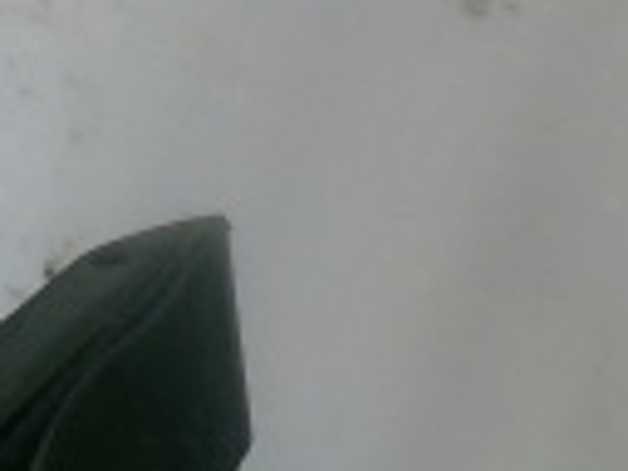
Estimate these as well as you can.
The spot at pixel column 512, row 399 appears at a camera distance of 30.8 cm.
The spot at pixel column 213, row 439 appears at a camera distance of 9.7 cm.
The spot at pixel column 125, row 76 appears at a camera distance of 31.9 cm.
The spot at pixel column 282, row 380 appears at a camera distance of 32.5 cm.
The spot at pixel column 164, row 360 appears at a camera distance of 8.8 cm.
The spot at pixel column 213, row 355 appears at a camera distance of 9.7 cm.
